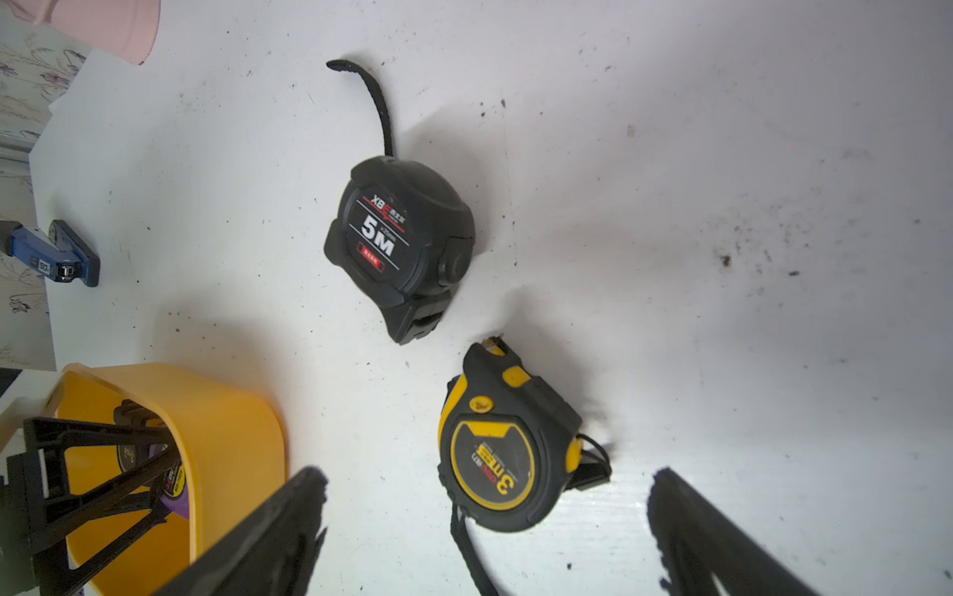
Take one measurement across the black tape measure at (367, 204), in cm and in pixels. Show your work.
Real span: about 5.9 cm
Edge pixels: (327, 234), (423, 165)
Span in the image = sqrt((423 - 327)^2 + (234 - 165)^2) = 118 px
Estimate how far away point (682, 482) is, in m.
0.085
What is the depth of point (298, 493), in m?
0.084
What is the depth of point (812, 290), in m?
0.119
